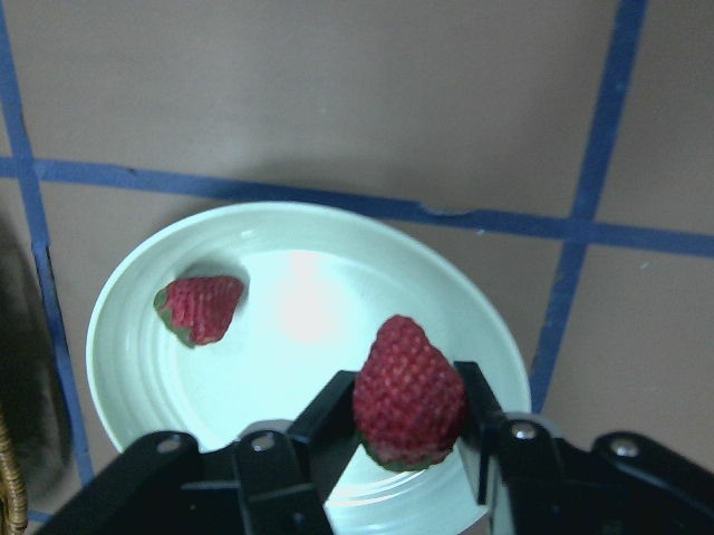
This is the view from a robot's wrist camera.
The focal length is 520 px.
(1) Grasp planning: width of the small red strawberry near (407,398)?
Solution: It's about 1.2 inches across.
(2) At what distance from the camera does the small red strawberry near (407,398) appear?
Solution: Approximately 5.1 inches.
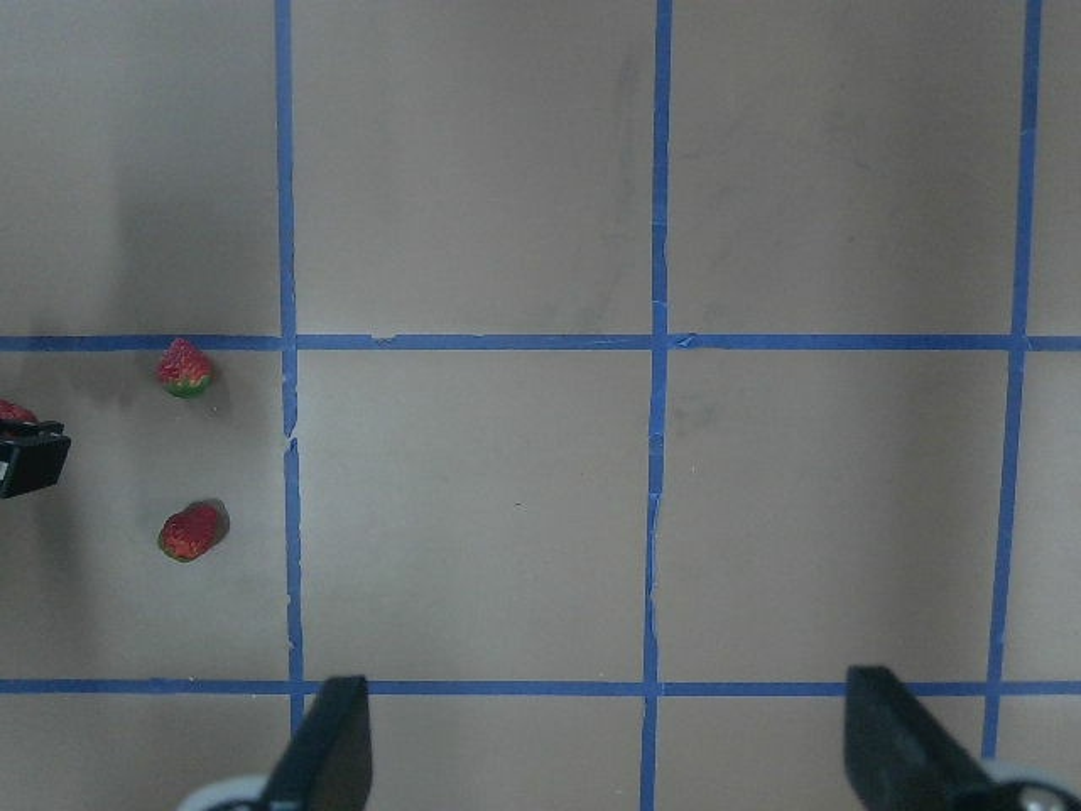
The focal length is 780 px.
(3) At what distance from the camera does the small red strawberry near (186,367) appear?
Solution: Approximately 19.5 inches.
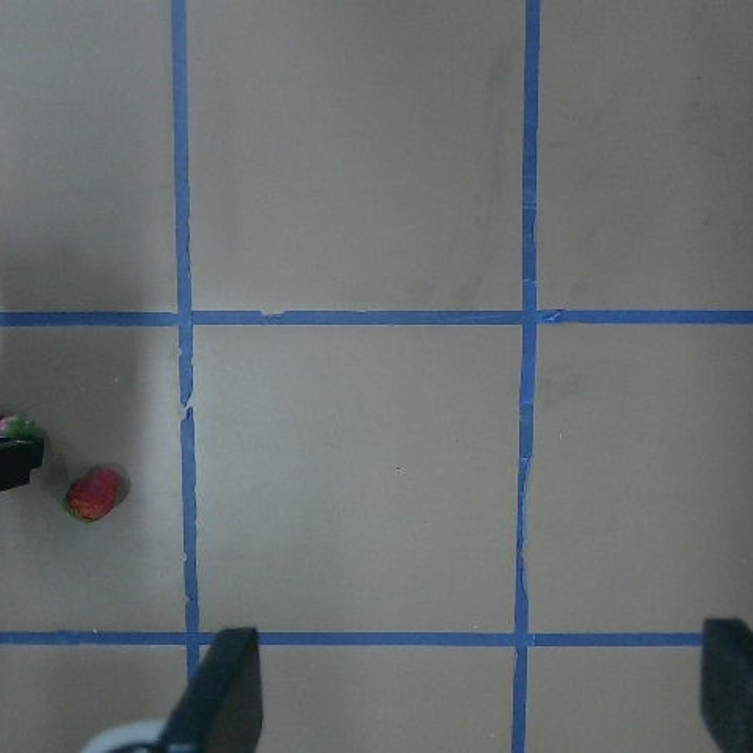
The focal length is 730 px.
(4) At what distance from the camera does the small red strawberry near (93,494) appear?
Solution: Approximately 19.8 inches.
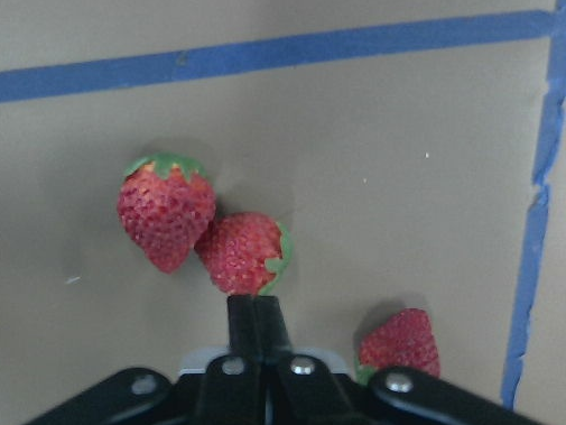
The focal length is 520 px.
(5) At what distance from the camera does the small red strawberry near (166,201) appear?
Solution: Approximately 6.7 inches.
